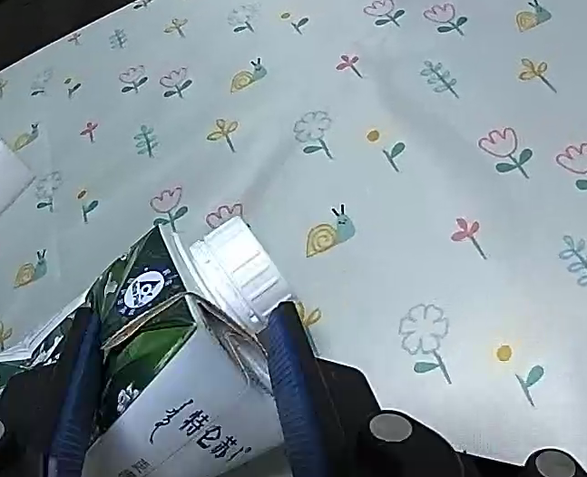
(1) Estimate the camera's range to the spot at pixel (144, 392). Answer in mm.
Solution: about 103 mm
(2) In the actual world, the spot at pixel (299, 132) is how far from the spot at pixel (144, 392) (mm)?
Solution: about 150 mm
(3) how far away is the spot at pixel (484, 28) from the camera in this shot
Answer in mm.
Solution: about 228 mm
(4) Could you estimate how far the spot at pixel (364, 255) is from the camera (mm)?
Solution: about 195 mm
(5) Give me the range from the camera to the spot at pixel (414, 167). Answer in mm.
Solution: about 206 mm
